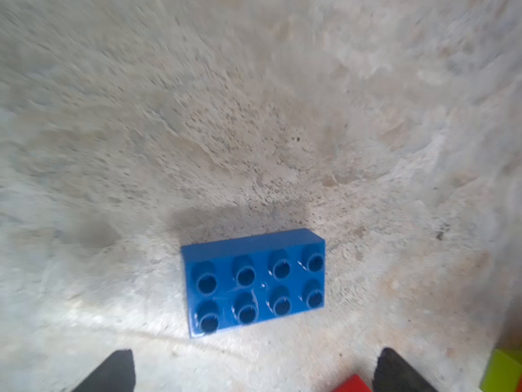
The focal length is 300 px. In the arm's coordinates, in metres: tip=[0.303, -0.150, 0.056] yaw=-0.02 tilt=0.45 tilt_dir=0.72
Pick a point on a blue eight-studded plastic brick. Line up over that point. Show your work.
Blue eight-studded plastic brick: at (255, 283)
Where the gripper would land: (233, 315)
Offset right in the image ≈ 0.010 m
Offset up in the image ≈ 0.010 m
Image right, in the arm's axes = (cos(yaw), sin(yaw)) = (cos(-0.02), sin(-0.02)) = (1.000, -0.020)
Image up, in the arm's axes = (-sin(yaw), cos(yaw)) = (0.020, 1.000)
Move = offset right * image right + offset up * image up = 0.010 * (1.000, -0.020) + 0.010 * (0.020, 1.000) = (0.010, 0.010) m
New position = tip + move = (0.303, -0.150) + (0.010, 0.010) = (0.313, -0.140) m
Distance to move = sqrt(0.010^2 + 0.010^2) = 0.014 m
Already lined up (within 0.02 m)? 0.014 < 0.02, so yes
